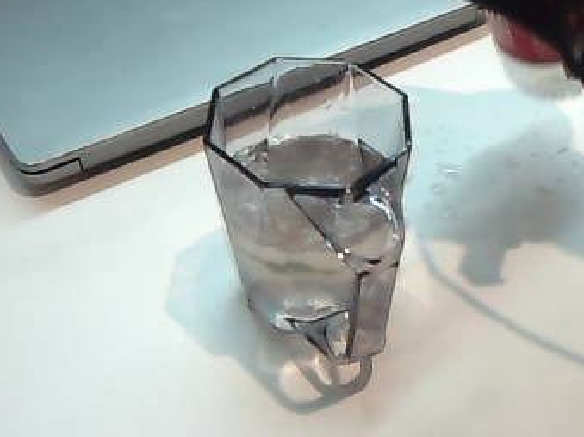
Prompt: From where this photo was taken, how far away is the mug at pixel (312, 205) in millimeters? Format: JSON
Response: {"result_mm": 271}

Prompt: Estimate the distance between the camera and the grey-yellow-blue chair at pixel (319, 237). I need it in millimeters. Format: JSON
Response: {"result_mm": null}

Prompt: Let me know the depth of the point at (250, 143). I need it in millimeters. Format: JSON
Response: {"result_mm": 332}

